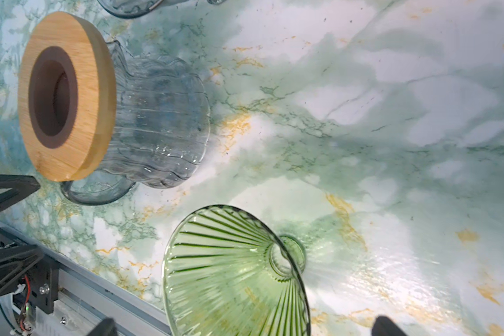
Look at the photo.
So if the arm pushes the gripper 2 inches forward, do the fingertips end up past the round wooden collar or not? No.
Which way along the left-right axis of the frame is the hand from the round wooden collar? Right.
I need the gripper to get closer to the round wooden collar. In the image, should it go down or up? Up.
